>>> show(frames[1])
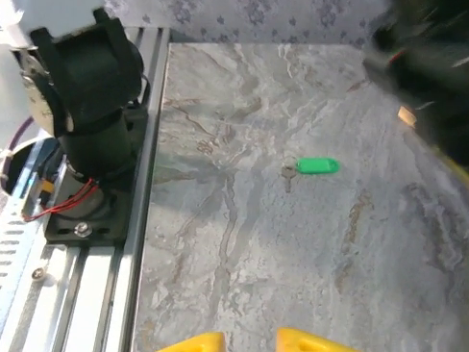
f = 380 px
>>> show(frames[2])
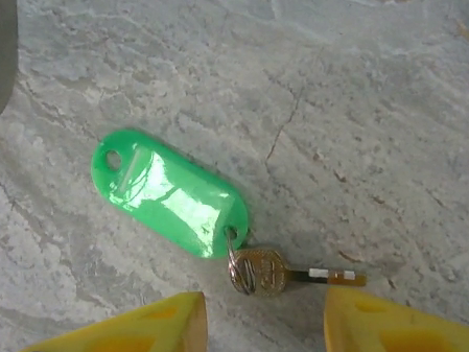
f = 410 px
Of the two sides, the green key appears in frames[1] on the right.
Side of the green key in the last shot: left.
